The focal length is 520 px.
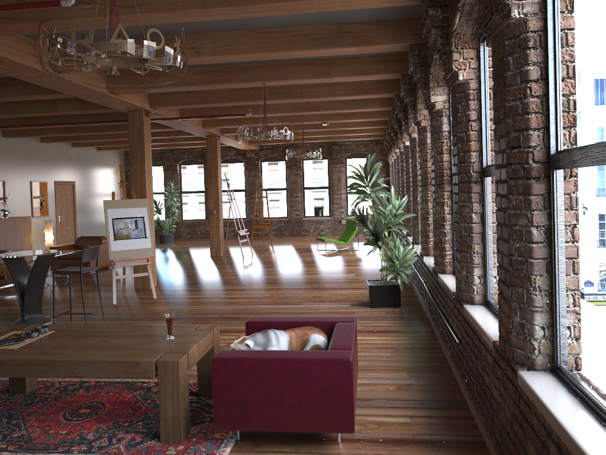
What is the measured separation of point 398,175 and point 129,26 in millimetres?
10626

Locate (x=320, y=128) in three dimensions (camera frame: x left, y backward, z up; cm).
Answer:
(-43, -1303, 185)

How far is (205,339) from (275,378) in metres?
0.88

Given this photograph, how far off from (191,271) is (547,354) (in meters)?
9.16

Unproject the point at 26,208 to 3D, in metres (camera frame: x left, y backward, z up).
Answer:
(7.02, -13.30, -0.14)

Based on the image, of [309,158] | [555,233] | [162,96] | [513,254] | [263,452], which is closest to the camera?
[555,233]

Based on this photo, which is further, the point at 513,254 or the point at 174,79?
the point at 174,79

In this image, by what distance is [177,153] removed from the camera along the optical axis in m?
18.5

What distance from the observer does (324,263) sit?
455 inches

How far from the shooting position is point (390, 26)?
5.57 m

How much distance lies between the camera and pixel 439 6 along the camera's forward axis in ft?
13.4

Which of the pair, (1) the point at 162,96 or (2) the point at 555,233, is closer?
(2) the point at 555,233

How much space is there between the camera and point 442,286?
5209 millimetres

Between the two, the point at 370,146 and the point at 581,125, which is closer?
the point at 581,125

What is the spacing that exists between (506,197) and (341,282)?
6.53 metres

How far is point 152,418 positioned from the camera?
12.2 ft

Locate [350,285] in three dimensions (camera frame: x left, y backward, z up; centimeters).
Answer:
(-80, -880, -137)

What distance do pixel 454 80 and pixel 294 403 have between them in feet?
8.93

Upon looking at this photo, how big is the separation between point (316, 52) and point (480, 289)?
10.4 ft

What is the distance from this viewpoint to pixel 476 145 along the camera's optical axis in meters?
3.96

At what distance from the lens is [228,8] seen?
433 centimetres

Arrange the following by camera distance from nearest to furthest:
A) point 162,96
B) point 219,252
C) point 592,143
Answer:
point 592,143
point 162,96
point 219,252

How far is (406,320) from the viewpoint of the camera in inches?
250
